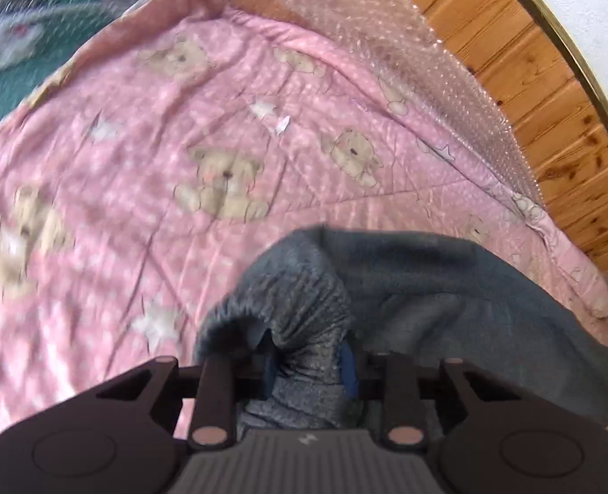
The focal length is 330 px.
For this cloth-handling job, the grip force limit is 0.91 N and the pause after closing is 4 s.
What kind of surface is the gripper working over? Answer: It is working over a soft pink fabric cover printed with animals and stars.
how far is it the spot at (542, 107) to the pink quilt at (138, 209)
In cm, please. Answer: The pink quilt at (138, 209) lies at a distance from the spot at (542, 107) of about 44 cm.
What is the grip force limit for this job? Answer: 0.91 N
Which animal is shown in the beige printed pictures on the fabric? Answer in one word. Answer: Bear
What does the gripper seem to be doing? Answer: It seems to be gripping a piece of dark grey cloth, perhaps to move or fold it.
